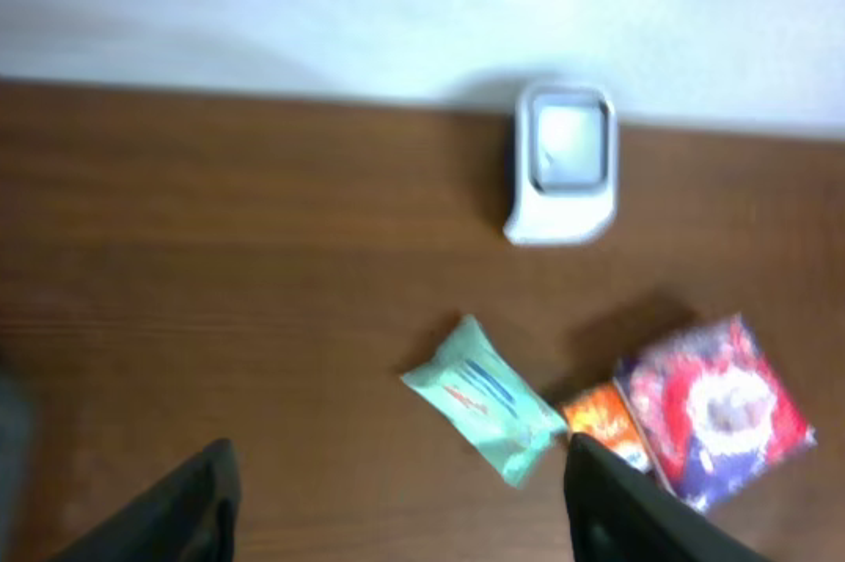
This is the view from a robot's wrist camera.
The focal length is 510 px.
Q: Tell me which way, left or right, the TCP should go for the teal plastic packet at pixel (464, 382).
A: right
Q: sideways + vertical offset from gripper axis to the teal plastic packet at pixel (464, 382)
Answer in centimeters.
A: right by 4.7; down by 18.1
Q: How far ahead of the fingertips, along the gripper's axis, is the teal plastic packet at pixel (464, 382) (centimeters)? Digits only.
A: 26.5
